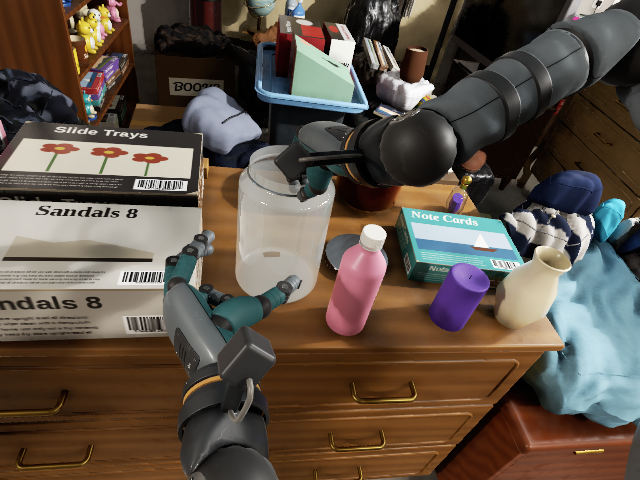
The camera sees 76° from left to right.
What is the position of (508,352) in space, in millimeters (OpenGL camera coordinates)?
(323, -193, -701)

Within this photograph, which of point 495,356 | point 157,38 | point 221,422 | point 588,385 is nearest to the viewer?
point 221,422

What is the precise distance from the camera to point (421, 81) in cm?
214.0

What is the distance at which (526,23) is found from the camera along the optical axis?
201.2 cm

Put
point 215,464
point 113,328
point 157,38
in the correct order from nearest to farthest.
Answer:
point 215,464 → point 113,328 → point 157,38

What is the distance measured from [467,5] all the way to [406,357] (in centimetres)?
252.2

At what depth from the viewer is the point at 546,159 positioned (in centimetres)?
241.7

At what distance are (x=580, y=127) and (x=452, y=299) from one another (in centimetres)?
205.0

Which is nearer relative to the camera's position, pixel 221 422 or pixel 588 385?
pixel 221 422

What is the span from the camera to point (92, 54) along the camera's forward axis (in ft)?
5.770

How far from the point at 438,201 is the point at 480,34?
6.127 feet

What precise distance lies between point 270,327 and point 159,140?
402mm

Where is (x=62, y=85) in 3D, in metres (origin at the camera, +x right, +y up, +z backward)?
(-0.983, 0.590, -1.559)

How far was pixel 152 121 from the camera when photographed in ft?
6.224

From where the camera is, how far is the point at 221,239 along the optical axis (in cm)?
75.4

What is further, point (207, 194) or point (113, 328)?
point (207, 194)

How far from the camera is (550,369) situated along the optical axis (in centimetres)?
81.2

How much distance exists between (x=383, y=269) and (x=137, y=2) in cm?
337.3

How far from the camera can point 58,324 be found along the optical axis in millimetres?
533

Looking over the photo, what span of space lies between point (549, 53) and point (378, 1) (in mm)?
2645

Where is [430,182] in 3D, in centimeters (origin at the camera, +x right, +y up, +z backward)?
(9.1, 4.7, -33.6)

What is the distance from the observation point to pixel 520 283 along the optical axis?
653mm

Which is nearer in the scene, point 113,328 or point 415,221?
point 113,328
